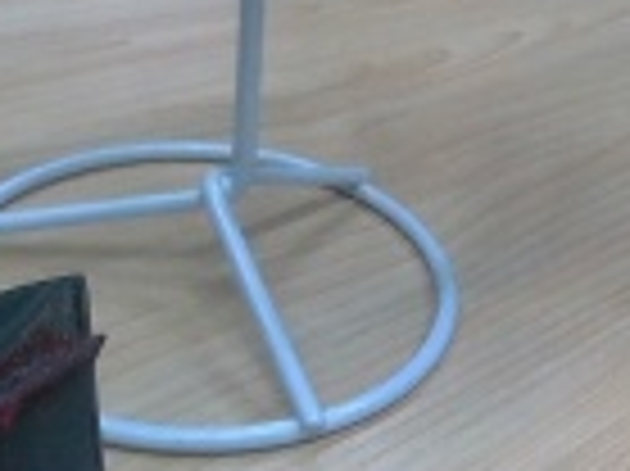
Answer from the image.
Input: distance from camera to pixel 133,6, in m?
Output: approx. 0.435 m
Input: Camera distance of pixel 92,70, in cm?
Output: approx. 37.7 cm
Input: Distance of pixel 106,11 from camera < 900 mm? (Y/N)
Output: Y
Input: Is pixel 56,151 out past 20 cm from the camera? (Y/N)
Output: Y
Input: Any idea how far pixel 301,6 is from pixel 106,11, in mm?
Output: approx. 86 mm
